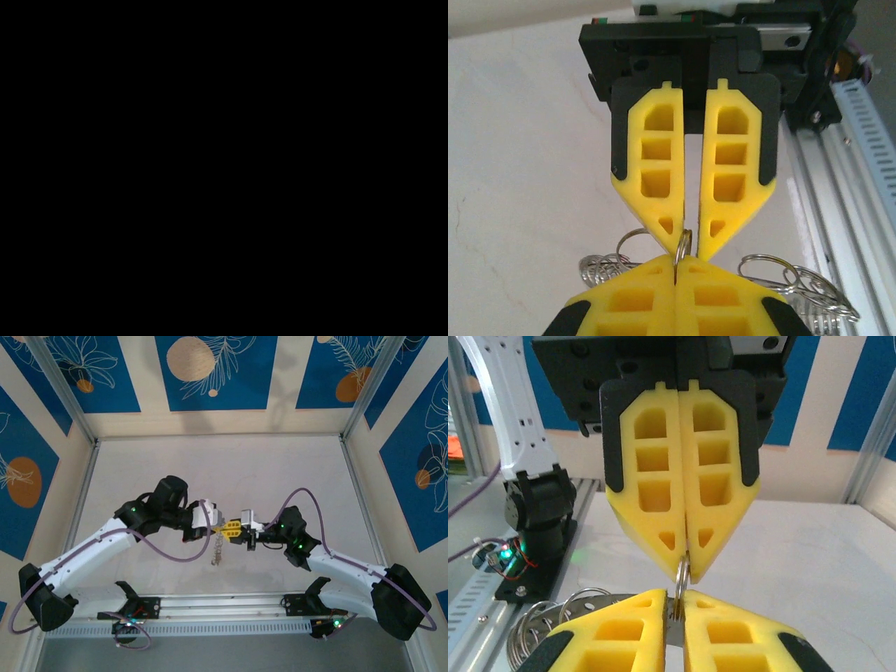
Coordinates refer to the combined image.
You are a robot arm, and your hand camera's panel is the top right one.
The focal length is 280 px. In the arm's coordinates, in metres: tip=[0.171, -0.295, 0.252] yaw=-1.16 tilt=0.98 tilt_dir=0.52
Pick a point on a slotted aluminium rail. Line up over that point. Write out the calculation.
Slotted aluminium rail: pixel (861, 140)
Where the gripper would land: (713, 307)
Error right in the image: about 0.207 m
Error up in the image: about 0.192 m
Image right, in the arm's axes = (cos(yaw), sin(yaw)) = (cos(-1.16), sin(-1.16)) = (0.399, -0.917)
Image up, in the arm's axes = (-sin(yaw), cos(yaw)) = (0.917, 0.399)
Move = error right * image right + error up * image up = 0.207 * (0.399, -0.917) + 0.192 * (0.917, 0.399) = (0.259, -0.113) m
Target = tip + move = (0.171, -0.295) + (0.259, -0.113) = (0.430, -0.408) m
Length of the move = sqrt(0.259^2 + (-0.113)^2) = 0.283 m
Lined up to begin with (within 0.02 m)? 0.283 >= 0.02, so no
